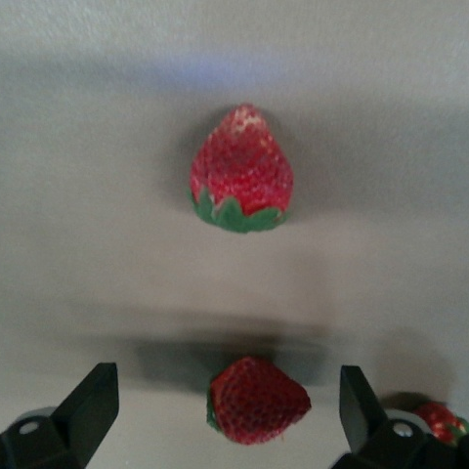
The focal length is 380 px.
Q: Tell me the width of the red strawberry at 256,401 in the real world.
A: around 3.2 centimeters
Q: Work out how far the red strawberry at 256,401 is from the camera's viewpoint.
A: around 13.7 centimeters
